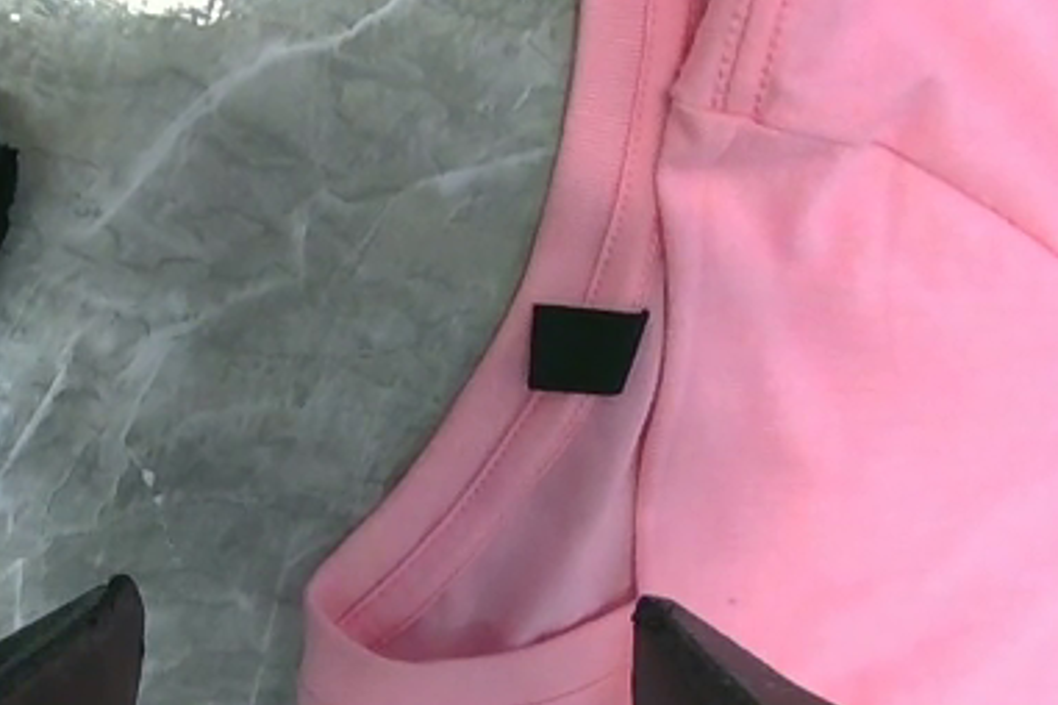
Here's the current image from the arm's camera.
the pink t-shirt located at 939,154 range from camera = 20.4 cm
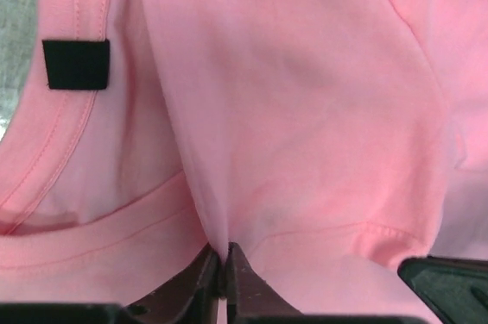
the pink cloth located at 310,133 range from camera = 16.6 cm
